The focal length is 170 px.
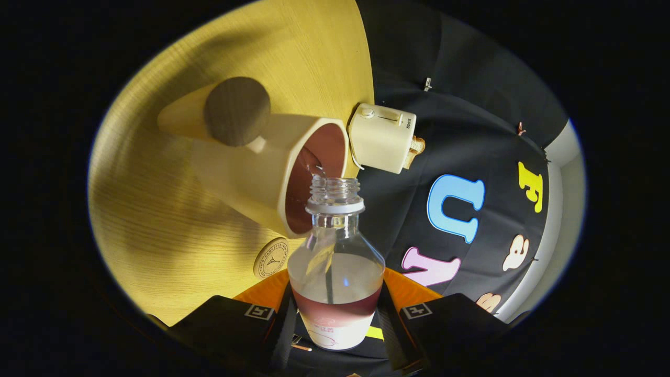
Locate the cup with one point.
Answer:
(293, 173)

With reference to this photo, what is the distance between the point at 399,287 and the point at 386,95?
1.063 meters

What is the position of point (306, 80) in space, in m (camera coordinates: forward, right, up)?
(0.197, -0.048, 0.197)

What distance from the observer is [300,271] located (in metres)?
0.091

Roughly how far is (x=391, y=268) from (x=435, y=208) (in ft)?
1.131

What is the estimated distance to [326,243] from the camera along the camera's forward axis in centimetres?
9.3

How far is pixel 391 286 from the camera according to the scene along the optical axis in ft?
0.328

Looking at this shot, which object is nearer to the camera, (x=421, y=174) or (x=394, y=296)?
(x=394, y=296)

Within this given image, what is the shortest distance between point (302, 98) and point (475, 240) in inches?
33.66

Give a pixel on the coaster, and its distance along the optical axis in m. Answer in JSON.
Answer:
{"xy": [271, 257], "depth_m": 0.243}

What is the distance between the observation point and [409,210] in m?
0.671

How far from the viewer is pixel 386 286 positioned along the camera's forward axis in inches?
4.00

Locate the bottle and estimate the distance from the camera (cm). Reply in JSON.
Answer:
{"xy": [335, 262], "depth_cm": 8.8}

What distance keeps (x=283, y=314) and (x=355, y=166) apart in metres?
0.561

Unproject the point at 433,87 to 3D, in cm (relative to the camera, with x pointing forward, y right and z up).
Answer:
(68.7, 55.4, 72.5)

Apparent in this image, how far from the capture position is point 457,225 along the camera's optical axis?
1.989 ft

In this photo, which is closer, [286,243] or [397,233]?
[286,243]

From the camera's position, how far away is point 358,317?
0.285 feet

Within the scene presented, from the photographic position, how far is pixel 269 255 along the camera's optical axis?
0.238 m

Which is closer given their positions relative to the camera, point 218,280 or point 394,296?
point 394,296

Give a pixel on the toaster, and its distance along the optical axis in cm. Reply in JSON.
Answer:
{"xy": [383, 137], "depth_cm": 36.9}
